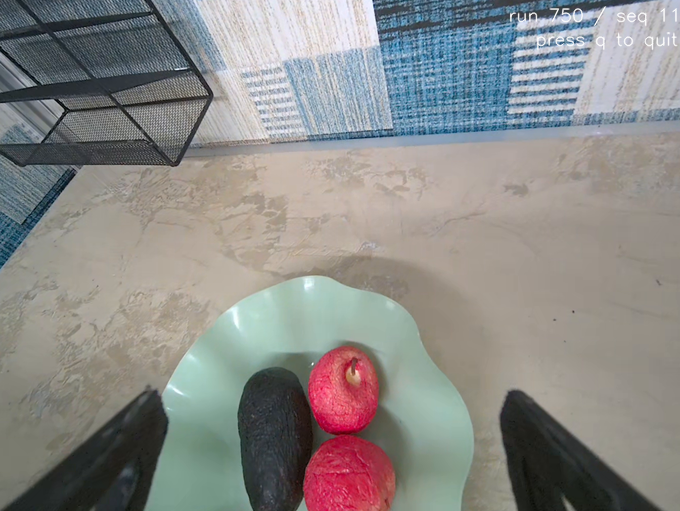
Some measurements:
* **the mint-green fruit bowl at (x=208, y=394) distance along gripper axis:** 13.4 cm
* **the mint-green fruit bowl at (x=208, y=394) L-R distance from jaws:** 10.1 cm left
